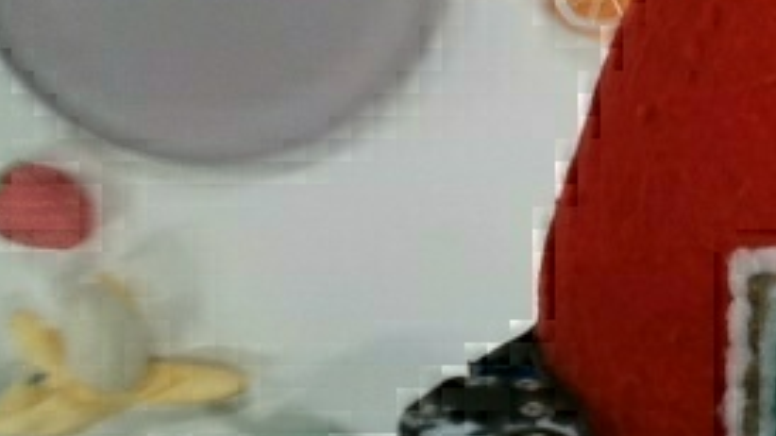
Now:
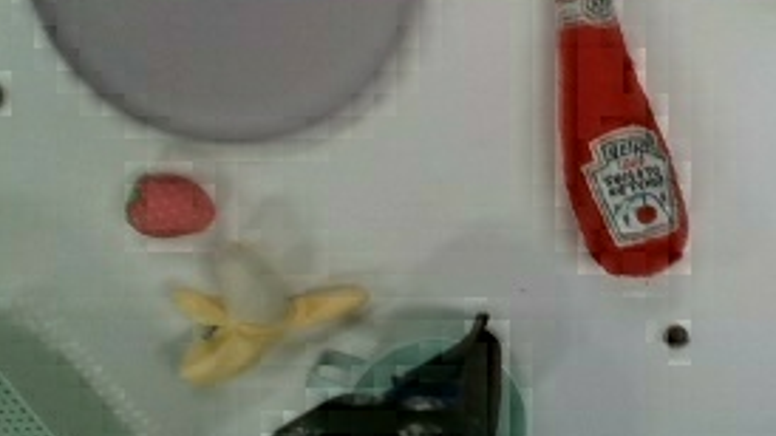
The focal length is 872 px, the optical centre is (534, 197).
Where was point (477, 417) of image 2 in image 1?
on the gripper
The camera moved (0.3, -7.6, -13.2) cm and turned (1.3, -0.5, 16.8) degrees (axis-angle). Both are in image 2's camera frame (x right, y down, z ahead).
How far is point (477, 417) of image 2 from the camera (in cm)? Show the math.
In image 1: it moves with the camera, so can't triangulate
Depth ~ 12.1 cm
